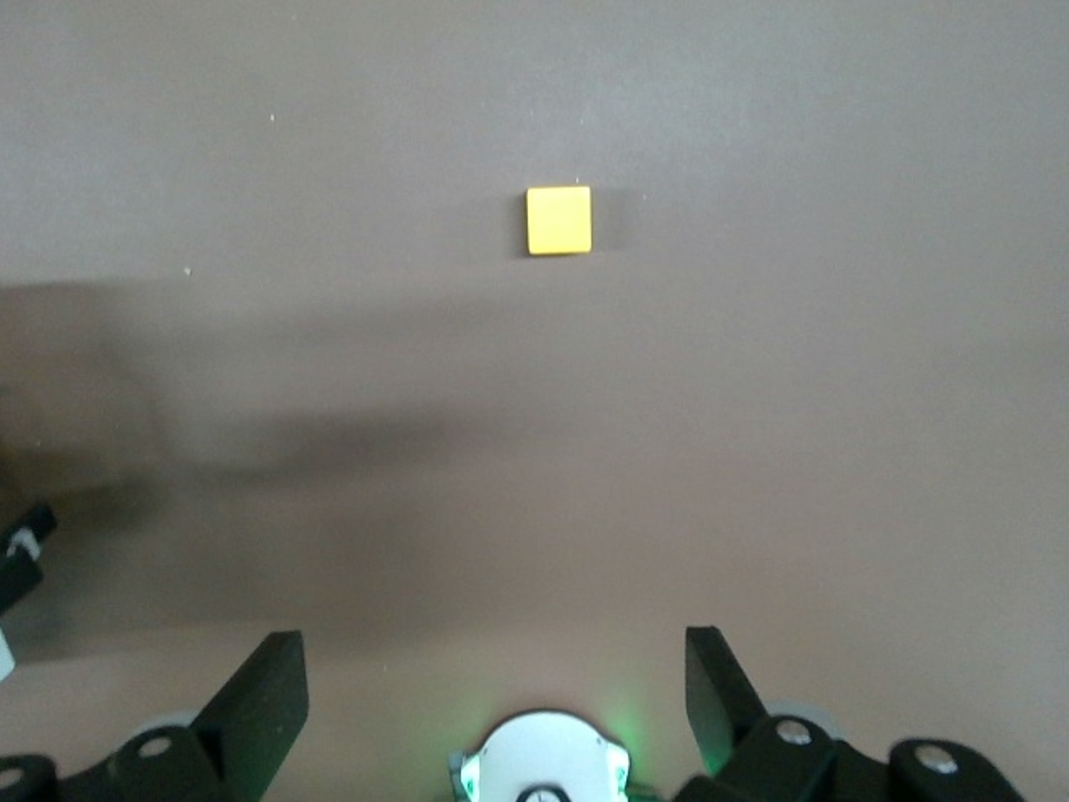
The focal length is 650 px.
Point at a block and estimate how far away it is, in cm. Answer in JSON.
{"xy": [558, 219], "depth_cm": 53.4}
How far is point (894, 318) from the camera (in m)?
0.581
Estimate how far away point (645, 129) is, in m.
0.532
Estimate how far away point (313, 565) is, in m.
0.650
